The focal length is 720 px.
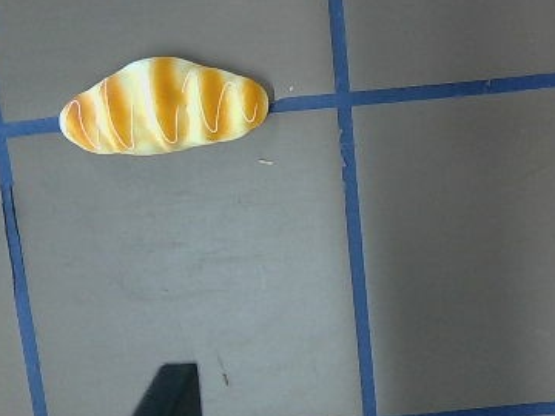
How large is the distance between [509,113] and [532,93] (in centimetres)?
2.1

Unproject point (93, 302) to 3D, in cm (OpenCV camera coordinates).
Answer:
(-13.0, 6.8, 53.6)

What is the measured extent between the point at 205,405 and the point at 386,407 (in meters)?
0.132

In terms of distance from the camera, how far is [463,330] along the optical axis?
511 mm

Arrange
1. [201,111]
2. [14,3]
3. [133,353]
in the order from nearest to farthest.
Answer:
[201,111] < [14,3] < [133,353]

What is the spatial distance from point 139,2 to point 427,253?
262 millimetres

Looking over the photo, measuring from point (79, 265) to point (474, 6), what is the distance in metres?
0.329

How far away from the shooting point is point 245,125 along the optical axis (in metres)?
0.477

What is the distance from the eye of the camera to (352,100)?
0.493m

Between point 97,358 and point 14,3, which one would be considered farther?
point 97,358

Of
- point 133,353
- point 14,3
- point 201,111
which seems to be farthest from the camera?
point 133,353

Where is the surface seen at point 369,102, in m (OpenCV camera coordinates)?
(0.063, -0.073, 0.492)

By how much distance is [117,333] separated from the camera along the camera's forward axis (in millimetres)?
538

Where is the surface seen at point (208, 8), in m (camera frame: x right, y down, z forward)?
(-0.046, -0.134, 0.493)

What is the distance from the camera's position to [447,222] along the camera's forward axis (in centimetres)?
49.9

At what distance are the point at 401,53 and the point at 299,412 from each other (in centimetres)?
26.9

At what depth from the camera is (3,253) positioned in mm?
536

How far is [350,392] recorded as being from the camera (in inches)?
20.76

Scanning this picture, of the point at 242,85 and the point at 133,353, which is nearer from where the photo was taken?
the point at 242,85

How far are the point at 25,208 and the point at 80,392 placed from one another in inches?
5.48

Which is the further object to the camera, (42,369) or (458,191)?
(42,369)

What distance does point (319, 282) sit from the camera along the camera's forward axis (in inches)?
20.32

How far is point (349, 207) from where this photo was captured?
0.505m
